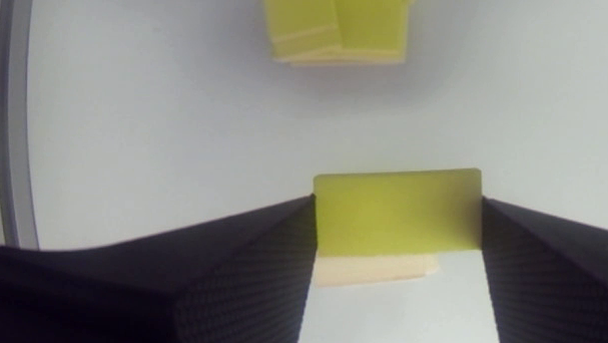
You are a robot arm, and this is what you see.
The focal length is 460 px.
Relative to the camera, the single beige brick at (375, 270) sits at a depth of 16cm.
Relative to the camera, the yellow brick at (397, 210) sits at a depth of 14cm.
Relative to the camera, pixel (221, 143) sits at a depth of 18cm.
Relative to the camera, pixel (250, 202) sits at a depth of 18cm.
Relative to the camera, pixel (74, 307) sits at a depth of 6cm.
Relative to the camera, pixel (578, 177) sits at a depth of 16cm.
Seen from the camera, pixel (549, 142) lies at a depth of 16cm.
